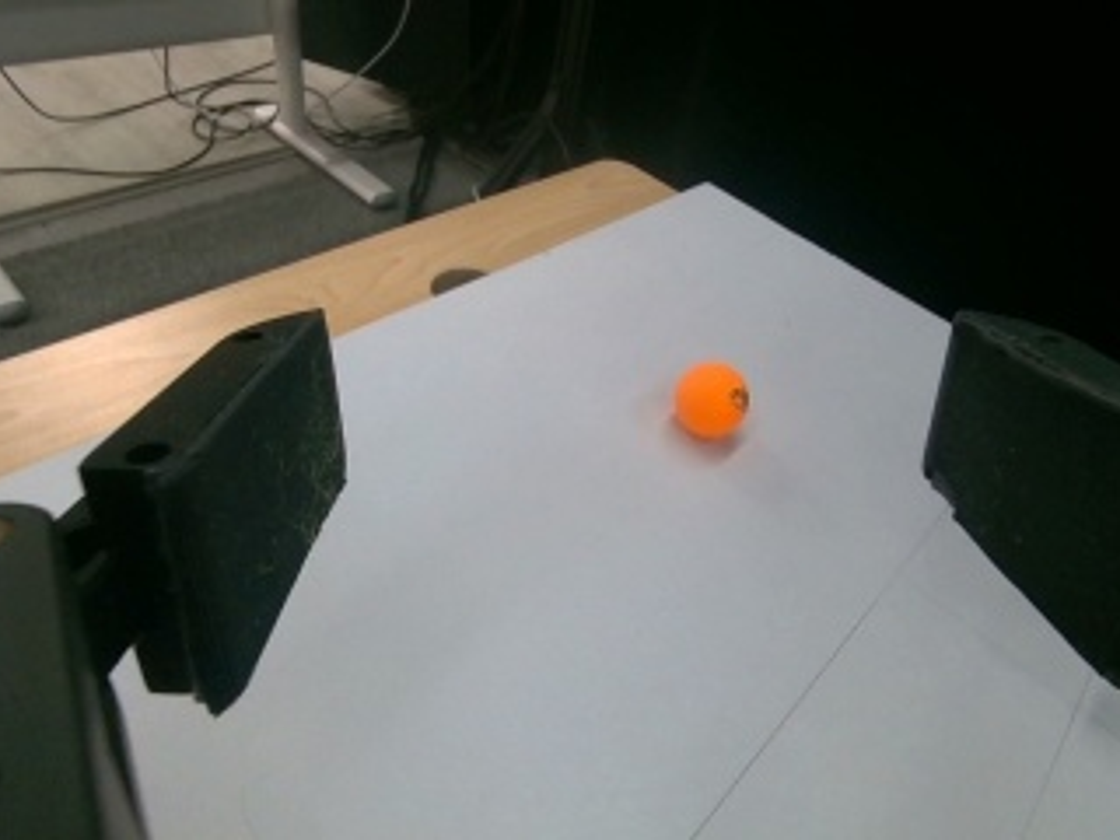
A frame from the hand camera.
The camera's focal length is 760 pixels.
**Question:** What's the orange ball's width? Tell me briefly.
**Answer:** Approximately 1.4 inches.

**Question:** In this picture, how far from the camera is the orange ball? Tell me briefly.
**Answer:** The camera is 15.5 inches from the orange ball.

